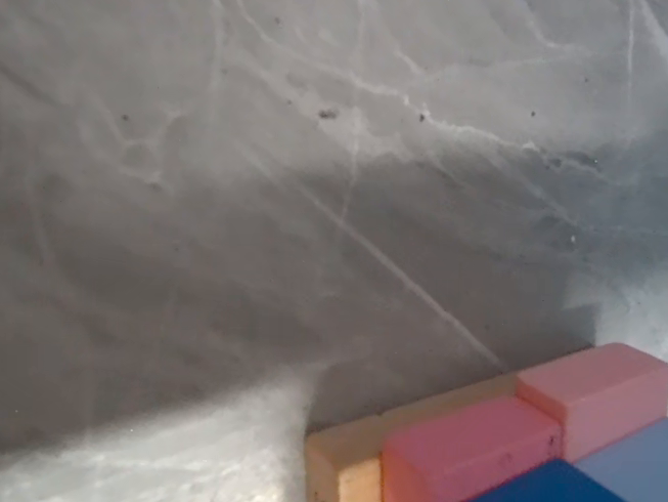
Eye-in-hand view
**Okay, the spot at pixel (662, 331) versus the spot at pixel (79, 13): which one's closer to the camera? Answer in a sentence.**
Of the spot at pixel (662, 331) and the spot at pixel (79, 13), the shallower in depth is the spot at pixel (79, 13).

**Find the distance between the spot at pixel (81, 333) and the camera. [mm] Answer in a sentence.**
The distance from the camera to the spot at pixel (81, 333) is 108 millimetres.

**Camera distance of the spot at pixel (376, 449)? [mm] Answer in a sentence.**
The range from the camera to the spot at pixel (376, 449) is 119 millimetres.

